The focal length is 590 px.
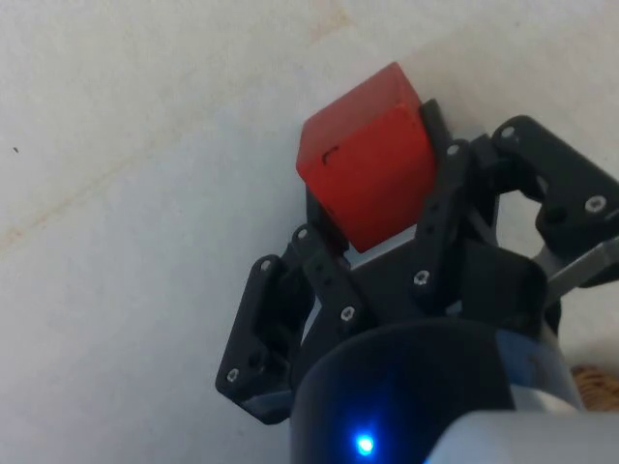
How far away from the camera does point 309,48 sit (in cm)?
25.1

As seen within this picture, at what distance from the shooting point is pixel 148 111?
270mm

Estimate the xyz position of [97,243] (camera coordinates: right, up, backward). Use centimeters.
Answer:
(-11.2, 0.0, -31.0)

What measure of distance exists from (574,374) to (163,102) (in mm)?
265

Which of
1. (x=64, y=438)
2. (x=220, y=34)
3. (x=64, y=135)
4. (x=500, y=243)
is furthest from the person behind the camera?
(x=64, y=438)

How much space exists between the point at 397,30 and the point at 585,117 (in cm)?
9.3

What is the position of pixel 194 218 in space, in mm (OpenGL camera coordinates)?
(-59, 12, -299)

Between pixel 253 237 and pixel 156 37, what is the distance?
0.106 meters

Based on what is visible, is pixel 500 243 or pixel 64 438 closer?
pixel 500 243

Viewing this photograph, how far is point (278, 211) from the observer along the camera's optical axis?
0.966 feet

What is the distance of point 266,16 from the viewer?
0.245 meters

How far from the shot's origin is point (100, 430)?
1.277 feet

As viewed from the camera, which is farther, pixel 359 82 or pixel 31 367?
pixel 31 367

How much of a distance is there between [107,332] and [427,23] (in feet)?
0.787

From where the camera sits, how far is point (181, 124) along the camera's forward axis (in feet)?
0.892

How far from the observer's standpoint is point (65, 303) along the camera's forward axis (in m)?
0.333

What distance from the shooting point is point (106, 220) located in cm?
30.2

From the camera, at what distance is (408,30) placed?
0.805 ft

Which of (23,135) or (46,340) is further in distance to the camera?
(46,340)

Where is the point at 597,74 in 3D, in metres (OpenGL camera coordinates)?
(0.121, 0.071, -0.252)

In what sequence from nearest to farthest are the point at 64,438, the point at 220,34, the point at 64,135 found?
the point at 220,34, the point at 64,135, the point at 64,438

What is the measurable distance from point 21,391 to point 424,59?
1.024ft

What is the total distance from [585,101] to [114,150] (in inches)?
8.45
